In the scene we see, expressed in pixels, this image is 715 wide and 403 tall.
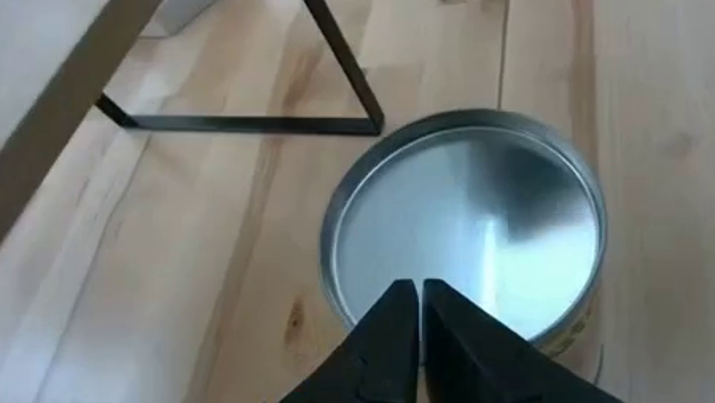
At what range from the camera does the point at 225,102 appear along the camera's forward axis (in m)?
0.34

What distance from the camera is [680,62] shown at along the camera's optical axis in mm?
230

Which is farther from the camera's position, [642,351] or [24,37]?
[642,351]

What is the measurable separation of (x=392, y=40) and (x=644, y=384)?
0.22 m

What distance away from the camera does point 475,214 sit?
0.407 ft

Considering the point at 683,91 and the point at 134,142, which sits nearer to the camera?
the point at 683,91

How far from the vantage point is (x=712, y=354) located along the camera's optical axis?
0.551 feet

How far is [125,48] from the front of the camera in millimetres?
137

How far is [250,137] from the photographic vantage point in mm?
310

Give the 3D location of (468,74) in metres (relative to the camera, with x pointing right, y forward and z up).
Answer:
(0.059, 0.273, 0.067)

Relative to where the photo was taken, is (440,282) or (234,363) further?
(234,363)

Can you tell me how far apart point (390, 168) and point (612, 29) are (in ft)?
0.60

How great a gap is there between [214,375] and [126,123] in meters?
0.21

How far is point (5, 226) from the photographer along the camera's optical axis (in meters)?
0.12

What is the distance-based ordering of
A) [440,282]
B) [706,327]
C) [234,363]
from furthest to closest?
[234,363] → [706,327] → [440,282]

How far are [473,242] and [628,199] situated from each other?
120mm

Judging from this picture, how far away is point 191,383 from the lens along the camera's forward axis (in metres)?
0.24

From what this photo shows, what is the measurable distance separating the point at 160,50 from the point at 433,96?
237 millimetres

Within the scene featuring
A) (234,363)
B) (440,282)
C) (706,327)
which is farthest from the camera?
(234,363)

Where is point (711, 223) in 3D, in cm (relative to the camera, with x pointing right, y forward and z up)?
(13.4, 18.9, -0.8)

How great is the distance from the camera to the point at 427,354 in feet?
0.30

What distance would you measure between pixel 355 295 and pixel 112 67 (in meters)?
0.09

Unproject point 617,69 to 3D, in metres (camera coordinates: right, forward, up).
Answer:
(0.123, 0.241, 0.063)
